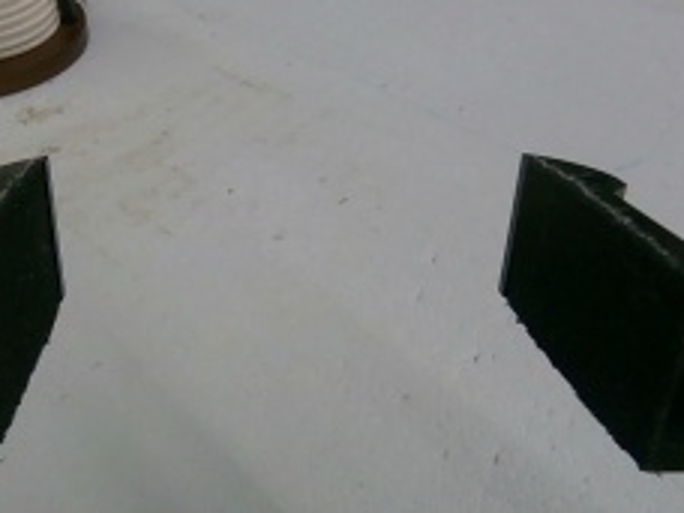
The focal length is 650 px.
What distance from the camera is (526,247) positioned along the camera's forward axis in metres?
0.113

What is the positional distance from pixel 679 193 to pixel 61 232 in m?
0.241

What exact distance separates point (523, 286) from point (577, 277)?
1.7cm

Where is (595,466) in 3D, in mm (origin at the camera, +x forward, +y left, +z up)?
(192, -67, -57)

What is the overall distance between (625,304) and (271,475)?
4.58 inches

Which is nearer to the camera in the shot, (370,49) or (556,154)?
(556,154)

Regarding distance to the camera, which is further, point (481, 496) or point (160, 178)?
point (160, 178)

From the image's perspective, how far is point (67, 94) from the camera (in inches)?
11.59

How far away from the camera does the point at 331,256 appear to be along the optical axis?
23.7 centimetres

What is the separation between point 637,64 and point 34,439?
32.8 centimetres

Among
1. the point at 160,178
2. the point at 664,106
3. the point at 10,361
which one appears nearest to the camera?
the point at 10,361

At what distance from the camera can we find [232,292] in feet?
0.722

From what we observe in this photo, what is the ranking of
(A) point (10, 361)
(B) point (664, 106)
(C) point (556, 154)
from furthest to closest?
(B) point (664, 106), (C) point (556, 154), (A) point (10, 361)

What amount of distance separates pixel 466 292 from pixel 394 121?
0.331 ft

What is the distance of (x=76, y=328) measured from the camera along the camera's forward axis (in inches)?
7.99

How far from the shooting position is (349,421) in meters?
0.192

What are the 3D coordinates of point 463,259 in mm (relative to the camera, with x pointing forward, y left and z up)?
(243, -42, -1)

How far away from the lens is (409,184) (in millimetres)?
270

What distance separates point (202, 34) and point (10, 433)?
241 mm

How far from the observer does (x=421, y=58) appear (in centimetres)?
34.1

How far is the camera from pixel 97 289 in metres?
0.215

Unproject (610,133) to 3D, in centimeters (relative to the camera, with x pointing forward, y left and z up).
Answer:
(30.6, -11.5, 5.4)
